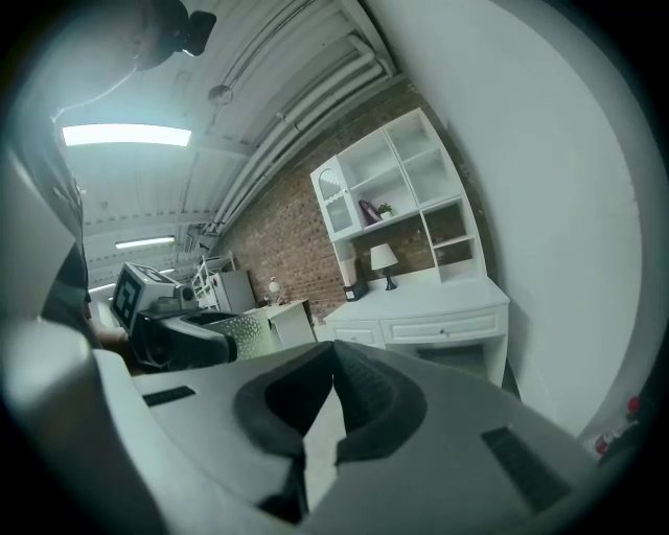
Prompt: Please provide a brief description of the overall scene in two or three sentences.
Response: The photograph presents a tilted, wide-angle view of an indoor room, with a gripper filling the foreground. A white desk with an attached hutch of shelves stands against a brick wall, holding a small lamp and a few decorative items, and a plain white wall rises to the right. Pipes and bright light fixtures run along the white ceiling, while further equipment and furniture are visible to the left.

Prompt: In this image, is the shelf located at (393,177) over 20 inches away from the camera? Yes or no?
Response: Yes.

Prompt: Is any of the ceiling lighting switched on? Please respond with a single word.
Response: Yes

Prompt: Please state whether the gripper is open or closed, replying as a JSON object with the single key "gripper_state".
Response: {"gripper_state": "closed"}

